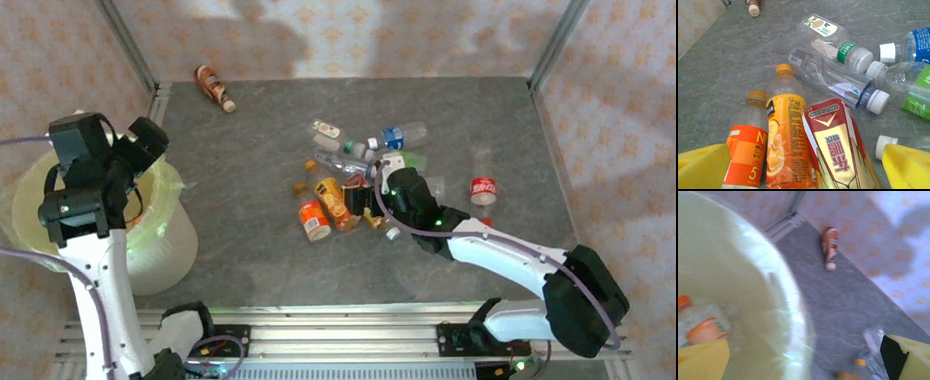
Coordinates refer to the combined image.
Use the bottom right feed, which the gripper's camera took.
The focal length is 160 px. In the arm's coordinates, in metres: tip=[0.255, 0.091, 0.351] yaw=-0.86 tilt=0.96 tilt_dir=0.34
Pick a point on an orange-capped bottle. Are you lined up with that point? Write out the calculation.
Orange-capped bottle: at (704, 331)
Spot straight below the gripper: (741, 351)
Offset right in the image ≈ -0.076 m
Offset up in the image ≈ 0.028 m
Image right, in the arm's axes = (cos(yaw), sin(yaw)) = (cos(-0.86), sin(-0.86)) = (0.652, -0.758)
Image up, in the arm's axes = (-sin(yaw), cos(yaw)) = (0.758, 0.652)
Move = offset right × image right + offset up × image up = -0.076 × (0.652, -0.758) + 0.028 × (0.758, 0.652) = (-0.028, 0.076) m
Goal = tip + move = (0.255, 0.091) + (-0.028, 0.076) = (0.227, 0.167) m
Distance to move = √((-0.028)² + 0.076²) = 0.081 m
Lined up (within 0.02 m)? 0.081 ≥ 0.02, so no
